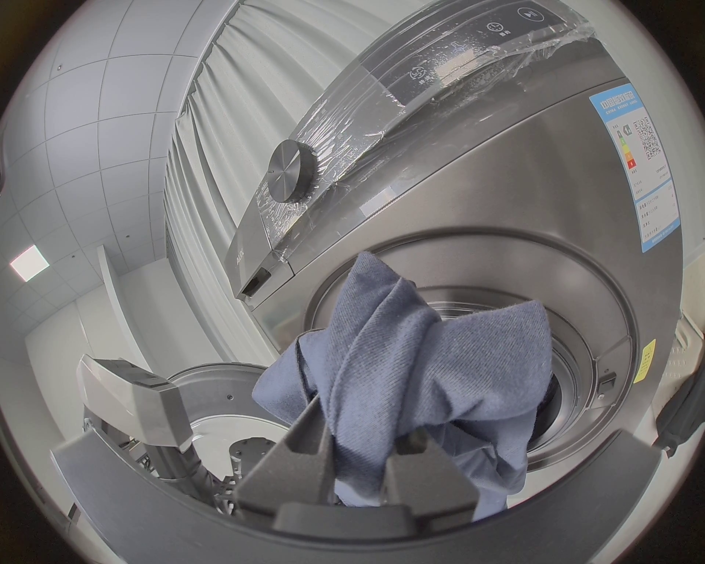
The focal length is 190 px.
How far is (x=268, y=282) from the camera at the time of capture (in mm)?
263

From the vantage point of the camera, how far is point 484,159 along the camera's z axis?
89 mm

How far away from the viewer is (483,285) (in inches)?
5.10

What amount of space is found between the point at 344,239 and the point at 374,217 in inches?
1.40

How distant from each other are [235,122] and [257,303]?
3.873ft

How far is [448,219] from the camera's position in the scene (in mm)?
118

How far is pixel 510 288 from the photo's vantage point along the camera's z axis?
0.118 m

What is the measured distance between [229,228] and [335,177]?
129.0cm

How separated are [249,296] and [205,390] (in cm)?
18.1

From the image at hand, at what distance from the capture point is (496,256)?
114 mm

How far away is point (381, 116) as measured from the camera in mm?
102

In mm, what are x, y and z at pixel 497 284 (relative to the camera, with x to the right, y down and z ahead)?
(109, 2, 123)

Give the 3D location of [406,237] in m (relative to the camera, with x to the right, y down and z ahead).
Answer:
(0.040, -0.033, 0.139)

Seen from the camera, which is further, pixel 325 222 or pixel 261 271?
pixel 261 271

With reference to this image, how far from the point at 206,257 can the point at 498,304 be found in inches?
66.03

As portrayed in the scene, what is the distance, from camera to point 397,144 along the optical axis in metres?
0.109

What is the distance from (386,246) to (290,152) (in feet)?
0.386

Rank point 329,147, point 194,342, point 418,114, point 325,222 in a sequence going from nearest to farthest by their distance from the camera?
point 418,114 < point 329,147 < point 325,222 < point 194,342

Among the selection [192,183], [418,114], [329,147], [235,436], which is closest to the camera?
[418,114]

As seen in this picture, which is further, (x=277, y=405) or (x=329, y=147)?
(x=329, y=147)

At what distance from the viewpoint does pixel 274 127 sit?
693 mm

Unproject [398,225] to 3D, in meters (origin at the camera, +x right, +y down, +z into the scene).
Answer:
(0.034, -0.041, 0.137)
